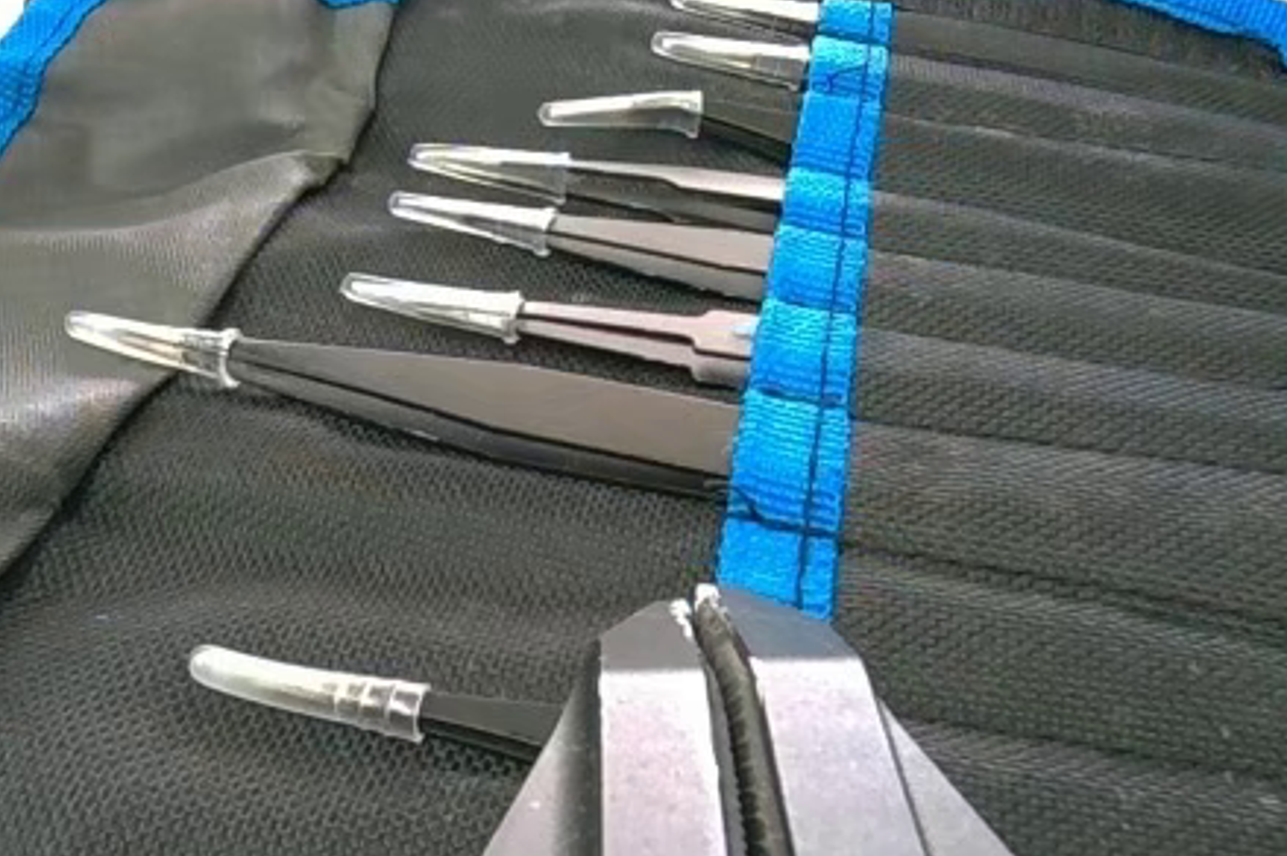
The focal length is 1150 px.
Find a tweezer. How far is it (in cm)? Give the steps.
Location: (713, 259)
Edge pixels: (390, 205), (766, 268)
Span in pixels = √((766 - 390)² + (268 - 205)²) = 381 px
True span ≈ 5.9 cm
Depth = focal length · true span / span in pixels = 1150 · 5.9 / 381 = 17.8 cm
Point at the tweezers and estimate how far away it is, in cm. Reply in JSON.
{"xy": [523, 414], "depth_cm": 14.5}
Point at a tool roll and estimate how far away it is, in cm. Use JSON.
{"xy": [1130, 444], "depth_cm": 14.7}
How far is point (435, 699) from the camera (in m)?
0.118
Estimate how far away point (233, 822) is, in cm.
11.3
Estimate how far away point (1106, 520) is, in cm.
13.5
